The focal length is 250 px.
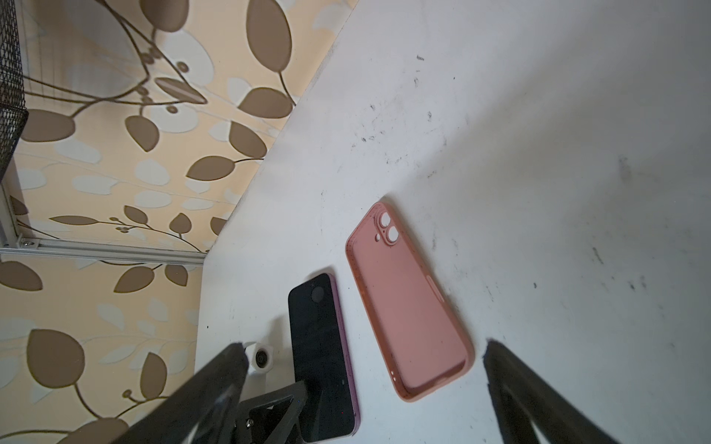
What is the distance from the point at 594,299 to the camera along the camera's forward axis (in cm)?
12.9

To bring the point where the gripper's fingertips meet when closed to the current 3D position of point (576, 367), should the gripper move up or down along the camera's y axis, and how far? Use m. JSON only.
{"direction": "down", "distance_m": 0.023}

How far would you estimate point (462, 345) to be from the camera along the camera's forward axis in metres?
0.173

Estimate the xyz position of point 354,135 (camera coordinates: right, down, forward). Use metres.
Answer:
(-0.009, -0.098, 0.319)

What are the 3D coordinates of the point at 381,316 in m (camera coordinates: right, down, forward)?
(0.019, 0.086, 0.230)

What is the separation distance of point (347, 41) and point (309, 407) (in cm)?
45.8

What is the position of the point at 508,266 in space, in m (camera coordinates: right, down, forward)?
(0.096, 0.030, 0.162)

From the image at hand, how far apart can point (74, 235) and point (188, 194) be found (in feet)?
1.096

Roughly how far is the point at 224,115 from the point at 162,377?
27.78 inches

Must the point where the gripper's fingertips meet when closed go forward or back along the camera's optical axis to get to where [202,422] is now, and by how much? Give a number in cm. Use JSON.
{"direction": "back", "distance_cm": 1.8}

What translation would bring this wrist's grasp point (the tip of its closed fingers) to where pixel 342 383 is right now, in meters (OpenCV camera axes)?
(-0.019, 0.104, 0.153)

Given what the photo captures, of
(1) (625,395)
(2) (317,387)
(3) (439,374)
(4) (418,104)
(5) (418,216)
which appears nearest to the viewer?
(1) (625,395)

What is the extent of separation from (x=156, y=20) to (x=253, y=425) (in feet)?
1.722

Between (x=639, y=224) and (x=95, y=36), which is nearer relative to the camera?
(x=639, y=224)

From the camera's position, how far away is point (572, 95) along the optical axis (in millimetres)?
153

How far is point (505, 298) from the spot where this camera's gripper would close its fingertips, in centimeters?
11.2

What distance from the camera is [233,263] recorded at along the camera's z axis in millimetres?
614

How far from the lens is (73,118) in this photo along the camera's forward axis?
1.461 feet

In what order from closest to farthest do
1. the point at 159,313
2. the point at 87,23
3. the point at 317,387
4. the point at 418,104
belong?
the point at 418,104
the point at 317,387
the point at 87,23
the point at 159,313

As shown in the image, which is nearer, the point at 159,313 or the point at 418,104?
the point at 418,104

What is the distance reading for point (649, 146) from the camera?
4.90 inches

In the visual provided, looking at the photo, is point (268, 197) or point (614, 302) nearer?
point (614, 302)

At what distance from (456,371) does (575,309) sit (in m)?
0.082

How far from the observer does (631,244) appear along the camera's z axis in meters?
0.123

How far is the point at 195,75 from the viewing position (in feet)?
1.433

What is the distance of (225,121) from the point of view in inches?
20.35

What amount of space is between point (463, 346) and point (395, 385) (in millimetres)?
66
